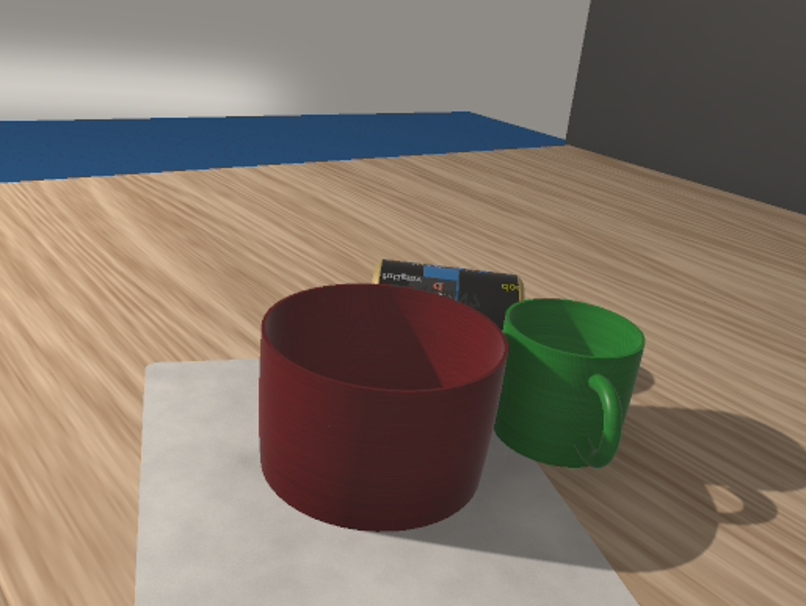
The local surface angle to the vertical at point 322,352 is 2 degrees.
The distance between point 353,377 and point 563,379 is 14 centimeters.
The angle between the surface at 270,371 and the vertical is 0 degrees.
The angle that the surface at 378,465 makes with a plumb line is 2 degrees.
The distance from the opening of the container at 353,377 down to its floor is 8 centimeters.
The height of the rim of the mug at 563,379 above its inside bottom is 7 centimeters.
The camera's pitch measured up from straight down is 67 degrees.
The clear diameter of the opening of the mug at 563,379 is 8 centimeters.
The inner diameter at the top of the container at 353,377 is 13 centimeters.
